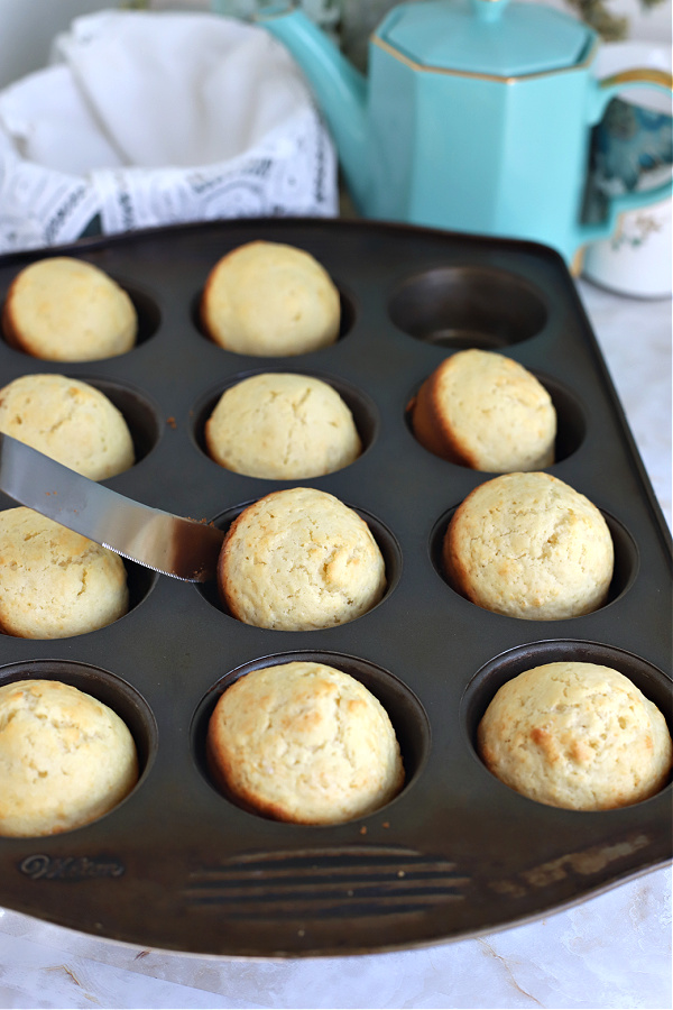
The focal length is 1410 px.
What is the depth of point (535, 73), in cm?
58.5
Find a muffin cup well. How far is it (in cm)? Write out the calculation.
Pixel: (468, 308)
Opposite edges: (388, 304), (546, 311)
Apparent size = √((546 − 388)² + (311 − 304)²) = 158 px
Physical size ≈ 6.9 cm
Distance = focal length × physical size ÷ apparent size = 1410 × 6.9 ÷ 158 = 61.6 cm
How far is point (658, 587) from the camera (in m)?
0.462
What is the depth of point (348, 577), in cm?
45.6
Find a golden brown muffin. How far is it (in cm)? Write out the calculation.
Pixel: (303, 745)
Opposite edges: (211, 721), (402, 770)
Apparent size = √((402 − 211)² + (770 − 721)²) = 197 px
Physical size ≈ 5.7 cm
Distance = focal length × physical size ÷ apparent size = 1410 × 5.7 ÷ 197 = 40.8 cm
